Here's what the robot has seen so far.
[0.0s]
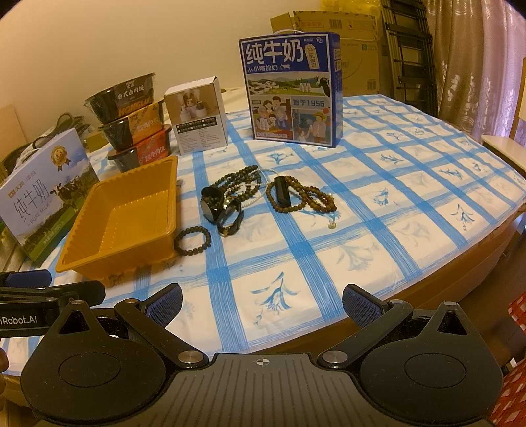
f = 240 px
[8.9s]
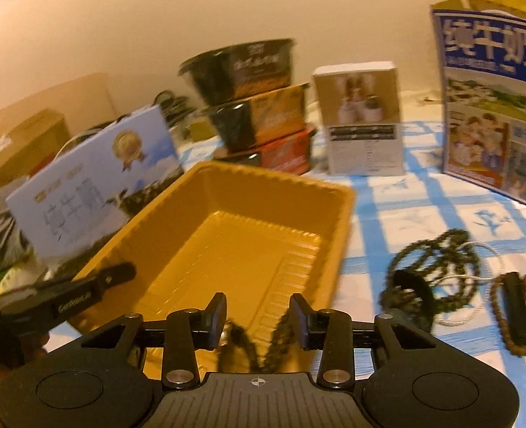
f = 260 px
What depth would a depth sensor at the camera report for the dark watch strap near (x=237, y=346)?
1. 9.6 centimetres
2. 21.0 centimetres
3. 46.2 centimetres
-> 2
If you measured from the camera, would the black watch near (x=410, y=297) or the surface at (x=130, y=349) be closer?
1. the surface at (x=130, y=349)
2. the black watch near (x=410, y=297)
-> 1
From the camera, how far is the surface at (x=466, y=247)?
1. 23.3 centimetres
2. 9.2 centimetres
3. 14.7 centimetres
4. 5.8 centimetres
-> 1
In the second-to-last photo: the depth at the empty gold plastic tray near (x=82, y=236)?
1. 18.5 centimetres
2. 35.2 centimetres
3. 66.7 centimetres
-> 2
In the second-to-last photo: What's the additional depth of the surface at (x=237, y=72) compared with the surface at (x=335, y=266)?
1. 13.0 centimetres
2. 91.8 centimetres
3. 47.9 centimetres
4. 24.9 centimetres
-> 2
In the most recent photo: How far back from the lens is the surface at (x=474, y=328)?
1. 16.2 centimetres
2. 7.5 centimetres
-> 1
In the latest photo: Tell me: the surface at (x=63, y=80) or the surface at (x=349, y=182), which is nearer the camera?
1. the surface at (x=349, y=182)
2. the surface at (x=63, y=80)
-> 1
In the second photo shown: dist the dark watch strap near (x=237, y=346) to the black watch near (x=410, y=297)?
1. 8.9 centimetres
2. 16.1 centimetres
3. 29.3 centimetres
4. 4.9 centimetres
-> 2
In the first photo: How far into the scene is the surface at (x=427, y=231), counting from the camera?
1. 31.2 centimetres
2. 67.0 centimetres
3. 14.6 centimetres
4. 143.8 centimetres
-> 1
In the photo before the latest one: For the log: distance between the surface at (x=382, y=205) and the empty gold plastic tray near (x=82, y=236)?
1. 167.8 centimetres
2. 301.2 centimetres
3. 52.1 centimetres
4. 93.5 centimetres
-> 3
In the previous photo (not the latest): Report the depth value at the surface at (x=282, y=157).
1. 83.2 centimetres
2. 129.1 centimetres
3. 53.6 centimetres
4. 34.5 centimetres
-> 3
